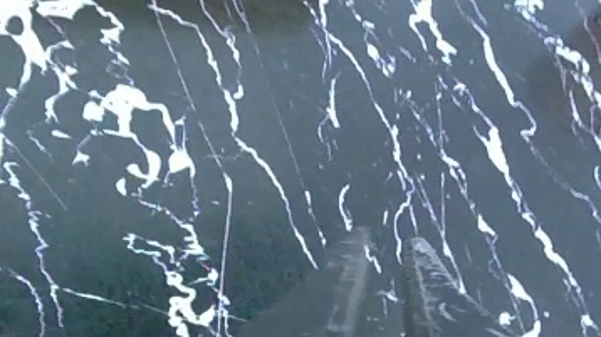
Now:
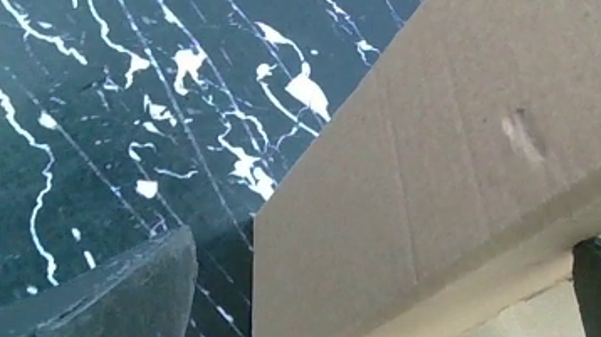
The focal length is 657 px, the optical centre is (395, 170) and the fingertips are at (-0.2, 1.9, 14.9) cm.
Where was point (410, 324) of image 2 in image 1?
out of view
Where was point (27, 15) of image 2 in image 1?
[351, 221]
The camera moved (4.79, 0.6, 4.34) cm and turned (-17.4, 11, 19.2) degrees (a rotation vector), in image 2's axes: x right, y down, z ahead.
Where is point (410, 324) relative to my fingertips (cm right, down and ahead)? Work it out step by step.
In image 1: out of view, so can't triangulate
Depth ≈ 16.1 cm
Right of the camera = (x − centre x) × depth / focal length = (410 − 395) × 16.1 / 657 = 0.4 cm
Down from the camera = (y − centre y) × depth / focal length = (324 − 170) × 16.1 / 657 = 3.8 cm
Offset = (right, down, depth) − fingertips = (0.4, 3.8, 16.1) − (-0.2, 1.9, 14.9) = (0.6, 1.9, 1.2) cm
Would closing now pinch that exact spot? no
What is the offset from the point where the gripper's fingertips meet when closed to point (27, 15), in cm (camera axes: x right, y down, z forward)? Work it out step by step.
In image 1: (351, 221)
Lens distortion: small
Without the rotation = (351, 221) rotated by (17.4, -11, -19.2) degrees = (206, 55)
Shift in x = 206 − 27 = 179 px
Pixels from centre = 206 − 395 = -189 px
Depth = (focal length × move right − pixels from centre × move ahead) / shift = (657 × 4.79 − (-189) × 4.34) / 179 = (3147.03 − (-820.26)) / 179 = 3967.29 / 179 = 22.2 cm
Right of the camera ≈ -12.6 cm
Down from the camera ≈ -5.3 cm
Offset = (right, down, depth) − fingertips = (-12.6, -5.3, 22.2) − (-0.2, 1.9, 14.9) = (-12.4, -7.2, 7.3) cm
Would closing now pinch that exact spot? no
